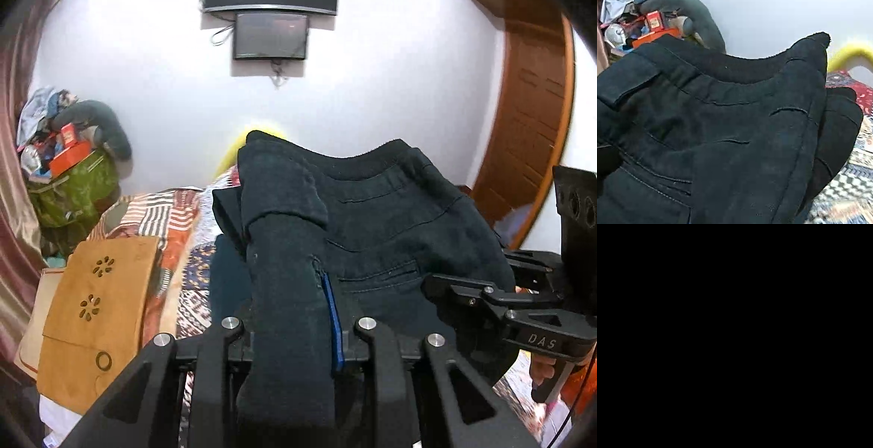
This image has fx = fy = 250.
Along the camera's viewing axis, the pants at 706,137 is 166 mm out.
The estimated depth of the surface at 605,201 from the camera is 134 mm.
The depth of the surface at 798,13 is 1244 mm.
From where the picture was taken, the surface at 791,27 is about 1307 mm away.
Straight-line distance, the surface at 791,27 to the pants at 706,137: 1282 mm.
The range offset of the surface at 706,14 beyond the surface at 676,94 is 1236 mm.
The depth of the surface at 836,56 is 1240 mm.
